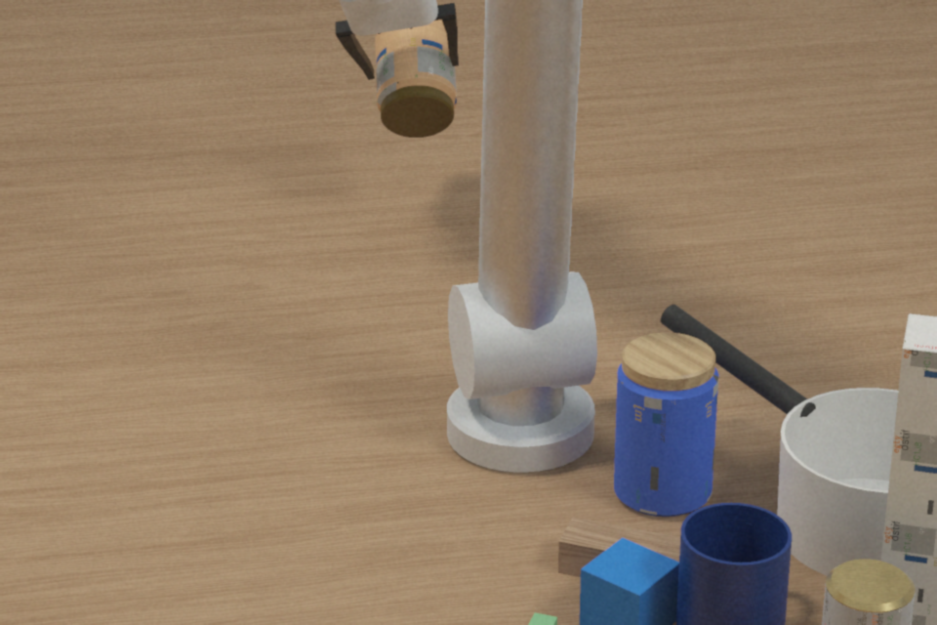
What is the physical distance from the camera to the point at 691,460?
192.1cm

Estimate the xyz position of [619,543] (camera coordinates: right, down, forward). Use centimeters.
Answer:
(12.3, 18.9, 181.2)

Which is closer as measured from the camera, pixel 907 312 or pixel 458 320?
pixel 458 320

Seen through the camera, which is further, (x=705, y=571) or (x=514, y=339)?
(x=514, y=339)

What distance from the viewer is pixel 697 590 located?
68.25 inches

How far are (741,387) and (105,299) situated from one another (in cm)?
67.0

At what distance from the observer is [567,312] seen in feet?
6.49

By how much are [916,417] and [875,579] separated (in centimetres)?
12.5

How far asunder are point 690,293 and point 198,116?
2.417 feet

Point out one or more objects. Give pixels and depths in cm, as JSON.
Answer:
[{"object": "cube", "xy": [629, 587], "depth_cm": 175.7}]

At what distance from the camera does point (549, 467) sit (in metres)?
2.01

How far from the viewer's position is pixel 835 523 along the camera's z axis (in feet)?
6.04

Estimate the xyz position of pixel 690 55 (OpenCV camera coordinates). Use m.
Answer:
(0.292, -0.338, 2.910)

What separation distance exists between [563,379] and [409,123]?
1.549 feet

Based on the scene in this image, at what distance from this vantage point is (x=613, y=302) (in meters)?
2.30

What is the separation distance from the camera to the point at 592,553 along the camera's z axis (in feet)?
6.08

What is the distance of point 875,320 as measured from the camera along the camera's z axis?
226.6 cm
